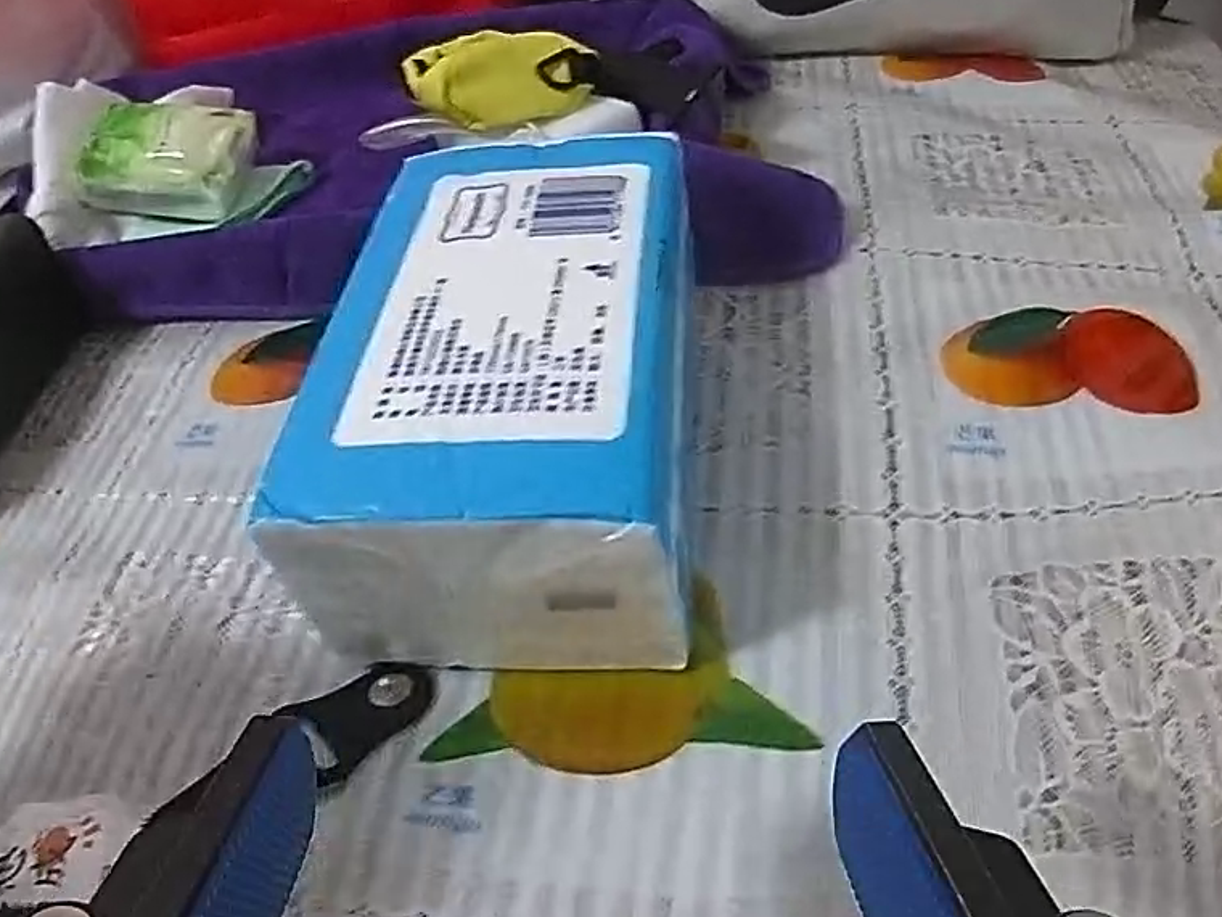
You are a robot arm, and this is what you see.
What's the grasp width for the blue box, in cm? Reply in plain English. That'd be about 9.0 centimeters.
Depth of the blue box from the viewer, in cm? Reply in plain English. That's 19.8 centimeters.
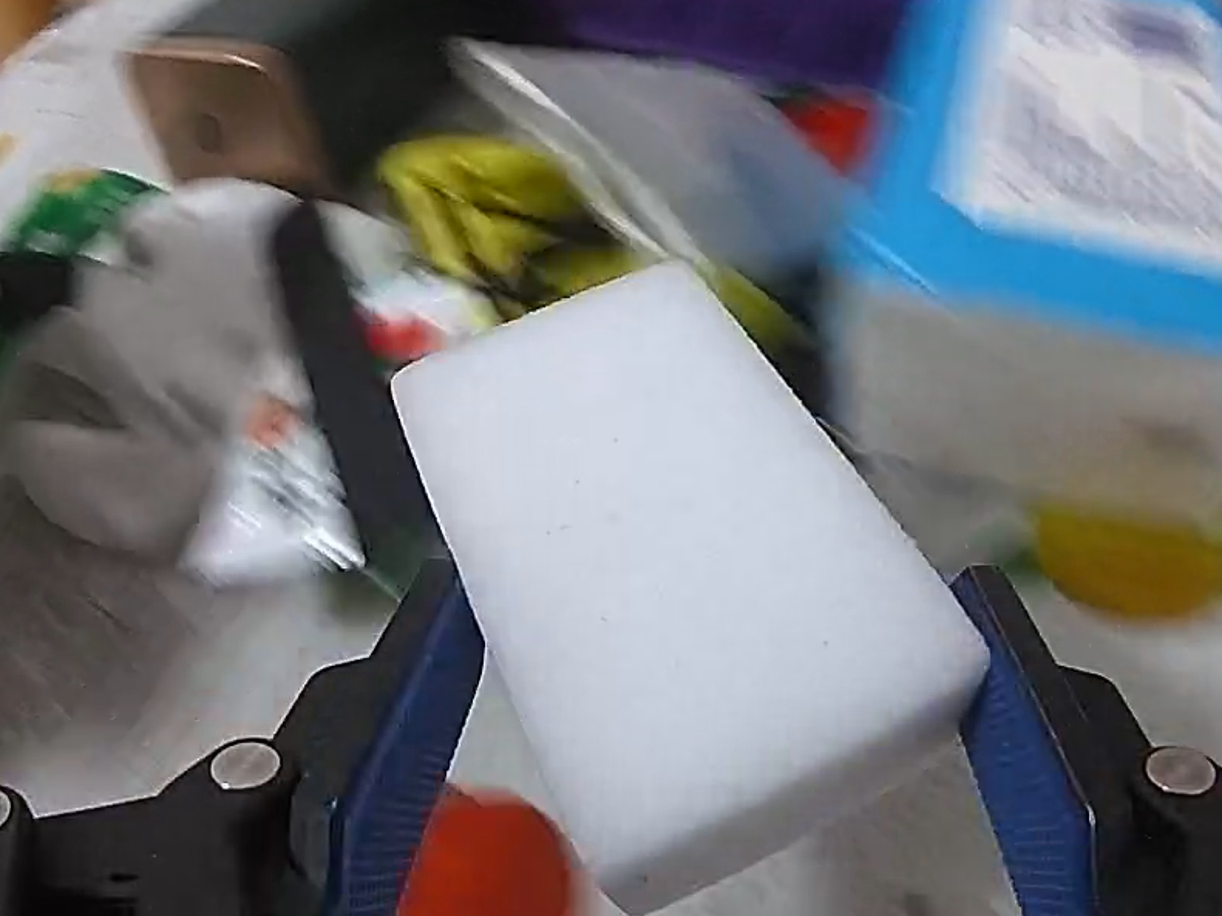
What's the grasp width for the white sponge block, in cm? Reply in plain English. That'd be about 4.7 centimeters.
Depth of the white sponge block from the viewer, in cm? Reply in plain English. That's 9.7 centimeters.
